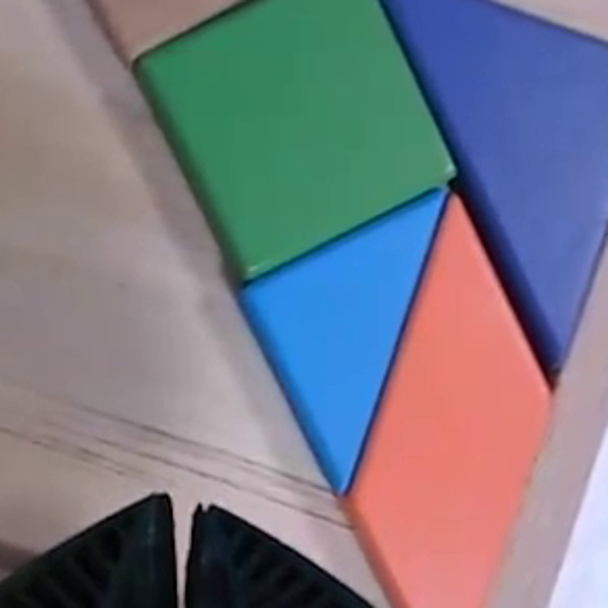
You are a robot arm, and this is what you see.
d(the orange parallelogram at <448, 448>, the light blue triangle at <344, 321>): 2.4 centimeters
gripper opening for the green square at <292, 115>: 3.5 centimeters
